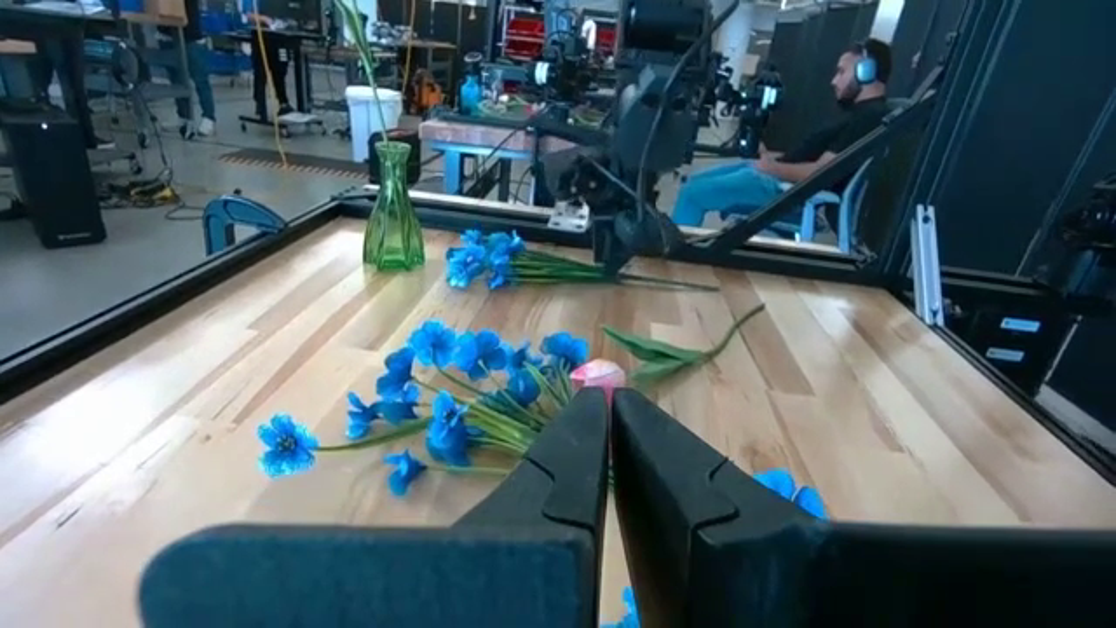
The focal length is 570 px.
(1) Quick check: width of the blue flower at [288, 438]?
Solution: 25mm
